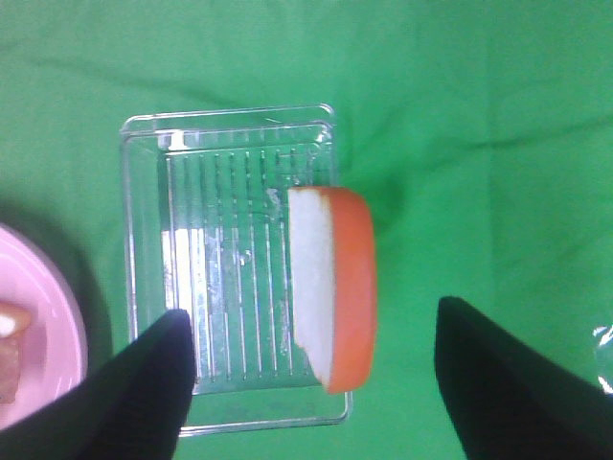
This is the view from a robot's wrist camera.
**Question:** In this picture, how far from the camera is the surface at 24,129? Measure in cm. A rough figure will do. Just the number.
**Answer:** 35

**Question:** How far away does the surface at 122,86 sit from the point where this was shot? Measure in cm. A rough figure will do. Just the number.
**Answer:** 35

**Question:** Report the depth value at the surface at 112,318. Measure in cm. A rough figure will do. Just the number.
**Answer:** 35

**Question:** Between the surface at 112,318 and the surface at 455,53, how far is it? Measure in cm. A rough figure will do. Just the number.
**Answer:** 32

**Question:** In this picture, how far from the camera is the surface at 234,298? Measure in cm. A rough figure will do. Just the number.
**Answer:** 35

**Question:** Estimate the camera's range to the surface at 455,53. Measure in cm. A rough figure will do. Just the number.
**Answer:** 36

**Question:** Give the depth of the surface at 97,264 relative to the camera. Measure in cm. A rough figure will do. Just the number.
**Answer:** 35

